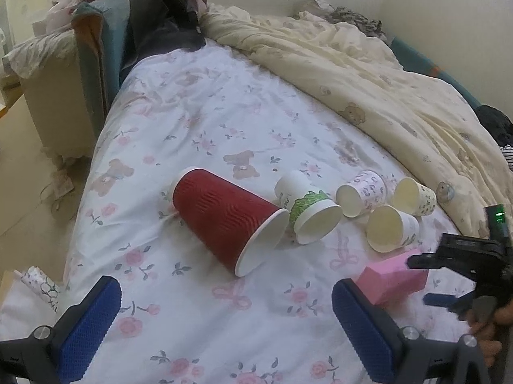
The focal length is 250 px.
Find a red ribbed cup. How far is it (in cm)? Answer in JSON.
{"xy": [228, 228], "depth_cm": 23.9}
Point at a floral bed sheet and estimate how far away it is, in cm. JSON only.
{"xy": [224, 353], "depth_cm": 21.7}
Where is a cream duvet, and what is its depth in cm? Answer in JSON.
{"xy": [387, 82], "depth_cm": 68.3}
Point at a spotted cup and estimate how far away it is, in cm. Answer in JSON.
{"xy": [417, 195], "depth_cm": 32.8}
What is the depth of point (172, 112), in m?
0.44
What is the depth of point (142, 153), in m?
0.35
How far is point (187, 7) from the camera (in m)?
0.84
